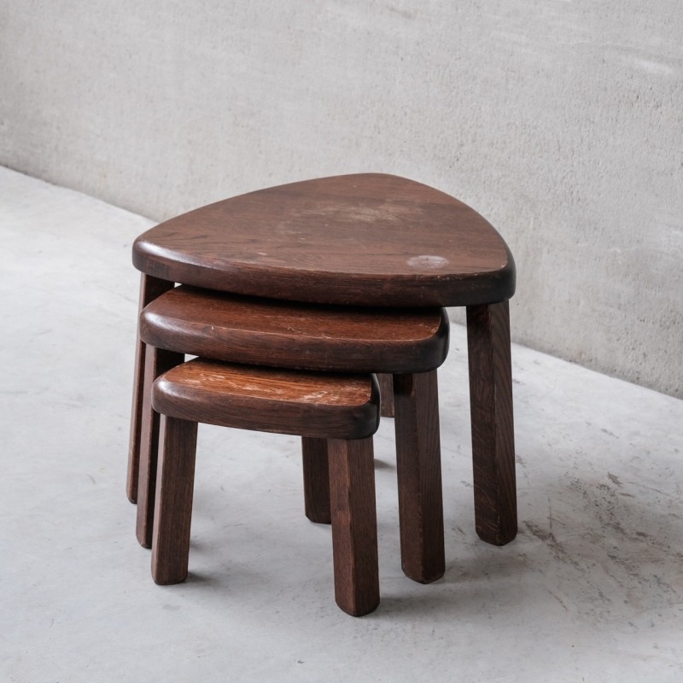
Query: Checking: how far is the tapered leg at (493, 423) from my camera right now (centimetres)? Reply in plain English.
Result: The tapered leg at (493, 423) appears at a camera distance of 217.5 centimetres.
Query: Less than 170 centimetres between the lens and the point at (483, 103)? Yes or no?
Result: no
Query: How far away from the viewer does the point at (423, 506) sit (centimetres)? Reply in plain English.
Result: From the lens, the point at (423, 506) is about 210.4 centimetres away.
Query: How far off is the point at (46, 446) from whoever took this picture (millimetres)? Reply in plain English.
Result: From the viewpoint of this photo, the point at (46, 446) is 2475 millimetres away.
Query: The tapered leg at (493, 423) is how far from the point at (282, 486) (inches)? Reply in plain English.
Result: Measured in 3D, the distance from the point at (282, 486) to the tapered leg at (493, 423) is 15.3 inches.
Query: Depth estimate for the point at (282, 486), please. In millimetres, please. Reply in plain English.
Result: The point at (282, 486) has a depth from the camera of 2387 millimetres.
